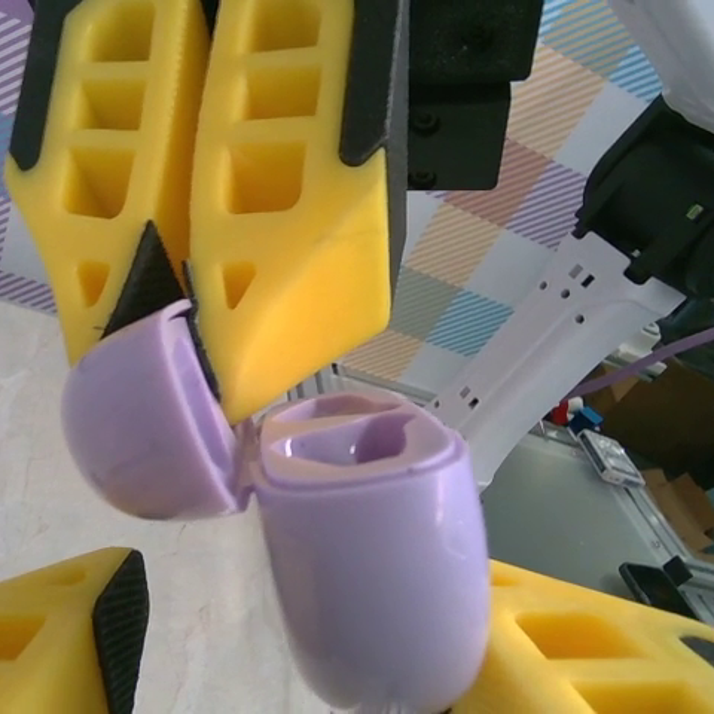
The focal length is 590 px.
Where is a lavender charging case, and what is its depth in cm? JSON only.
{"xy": [380, 565], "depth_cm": 5.4}
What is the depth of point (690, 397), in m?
2.915
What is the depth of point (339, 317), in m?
0.084
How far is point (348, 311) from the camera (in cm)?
8.5
